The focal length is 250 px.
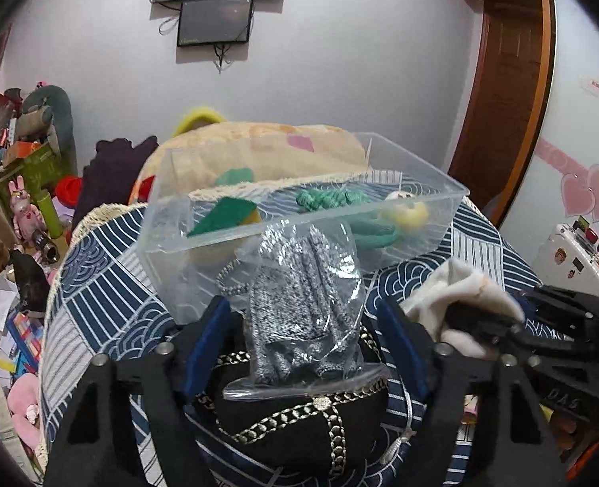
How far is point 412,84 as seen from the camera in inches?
56.13

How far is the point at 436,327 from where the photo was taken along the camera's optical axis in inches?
4.70

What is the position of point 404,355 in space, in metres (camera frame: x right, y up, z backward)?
(0.038, -0.041, -0.076)

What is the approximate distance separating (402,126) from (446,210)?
6.125ft

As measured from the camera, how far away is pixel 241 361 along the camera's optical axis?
11.2 cm

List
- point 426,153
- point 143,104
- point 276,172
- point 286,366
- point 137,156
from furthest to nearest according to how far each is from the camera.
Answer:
point 426,153
point 143,104
point 137,156
point 276,172
point 286,366

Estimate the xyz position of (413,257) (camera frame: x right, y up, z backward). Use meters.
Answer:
(0.106, -0.014, -0.212)

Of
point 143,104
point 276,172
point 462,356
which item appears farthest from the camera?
point 143,104

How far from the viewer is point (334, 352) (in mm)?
102

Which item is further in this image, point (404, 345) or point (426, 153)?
point (426, 153)

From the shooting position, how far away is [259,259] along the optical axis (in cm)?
11.7

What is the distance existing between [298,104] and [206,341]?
61.61 inches

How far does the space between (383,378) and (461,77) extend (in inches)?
97.48

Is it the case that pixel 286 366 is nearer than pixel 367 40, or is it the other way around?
pixel 286 366

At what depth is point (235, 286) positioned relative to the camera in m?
0.145

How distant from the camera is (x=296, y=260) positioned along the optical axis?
11.2cm

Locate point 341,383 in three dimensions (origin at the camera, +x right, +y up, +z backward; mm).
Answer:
(19, -65, -99)

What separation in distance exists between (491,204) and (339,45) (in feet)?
5.050

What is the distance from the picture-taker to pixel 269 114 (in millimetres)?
1356

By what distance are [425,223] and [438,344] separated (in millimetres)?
133

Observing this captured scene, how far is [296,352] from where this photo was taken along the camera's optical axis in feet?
0.316

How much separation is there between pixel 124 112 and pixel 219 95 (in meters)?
0.604

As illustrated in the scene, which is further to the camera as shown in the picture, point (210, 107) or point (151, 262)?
point (210, 107)
